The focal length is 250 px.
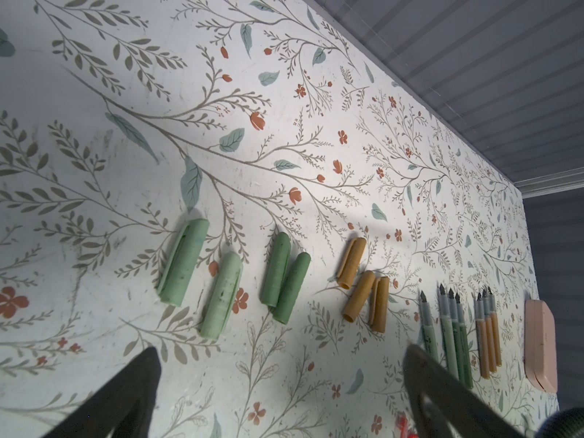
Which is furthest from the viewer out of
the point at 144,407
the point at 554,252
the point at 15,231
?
the point at 554,252

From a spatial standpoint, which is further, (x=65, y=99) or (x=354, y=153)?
(x=354, y=153)

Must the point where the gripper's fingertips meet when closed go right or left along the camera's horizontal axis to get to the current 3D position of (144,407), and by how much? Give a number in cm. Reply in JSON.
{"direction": "left", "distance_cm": 4.6}

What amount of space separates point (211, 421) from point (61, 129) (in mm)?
198

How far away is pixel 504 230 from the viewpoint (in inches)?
23.07

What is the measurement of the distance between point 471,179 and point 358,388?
46.2cm

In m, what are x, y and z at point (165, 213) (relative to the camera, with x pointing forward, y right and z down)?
(0.167, -0.089, -0.004)

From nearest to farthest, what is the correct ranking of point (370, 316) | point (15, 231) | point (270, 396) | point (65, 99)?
point (15, 231) → point (65, 99) → point (270, 396) → point (370, 316)

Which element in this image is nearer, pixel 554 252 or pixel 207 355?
pixel 207 355

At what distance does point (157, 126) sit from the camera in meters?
0.173

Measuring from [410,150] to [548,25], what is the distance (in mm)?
228

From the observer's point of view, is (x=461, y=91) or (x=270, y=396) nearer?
(x=270, y=396)

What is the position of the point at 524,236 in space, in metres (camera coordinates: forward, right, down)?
(0.665, 0.597, 0.043)

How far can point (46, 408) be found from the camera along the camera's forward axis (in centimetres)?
11.8

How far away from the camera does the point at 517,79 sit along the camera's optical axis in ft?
1.437

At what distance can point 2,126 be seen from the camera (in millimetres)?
125

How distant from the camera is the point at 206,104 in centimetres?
19.8

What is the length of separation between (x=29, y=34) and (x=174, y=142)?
9.4 cm

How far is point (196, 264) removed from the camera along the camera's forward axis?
17.4cm

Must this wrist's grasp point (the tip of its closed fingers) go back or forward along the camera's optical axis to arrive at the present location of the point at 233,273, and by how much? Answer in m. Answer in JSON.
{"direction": "forward", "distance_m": 0.084}

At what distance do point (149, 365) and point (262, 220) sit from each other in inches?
5.44

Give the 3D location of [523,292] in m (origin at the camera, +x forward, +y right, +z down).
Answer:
(0.587, 0.525, 0.157)

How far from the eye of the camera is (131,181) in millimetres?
158

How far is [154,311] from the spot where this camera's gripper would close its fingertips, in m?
0.103

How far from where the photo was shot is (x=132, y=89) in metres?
0.167

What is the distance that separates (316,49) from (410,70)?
23.2 cm

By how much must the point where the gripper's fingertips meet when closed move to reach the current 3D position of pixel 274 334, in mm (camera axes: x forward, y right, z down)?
(107, -10, 39)
